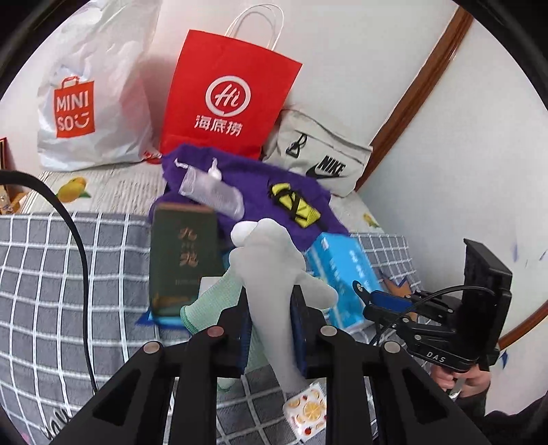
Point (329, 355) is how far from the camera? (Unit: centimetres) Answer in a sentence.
From where the picture was taken, point (329, 355) is about 6.8 cm away.
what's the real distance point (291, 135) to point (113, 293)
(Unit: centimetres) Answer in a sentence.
The distance of point (291, 135) from point (113, 293) is about 46.7 cm.
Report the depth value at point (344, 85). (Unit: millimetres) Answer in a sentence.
The distance from the camera to point (344, 85) is 480 mm.
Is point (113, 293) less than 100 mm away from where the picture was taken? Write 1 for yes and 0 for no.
0
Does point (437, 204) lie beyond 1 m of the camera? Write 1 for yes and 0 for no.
0
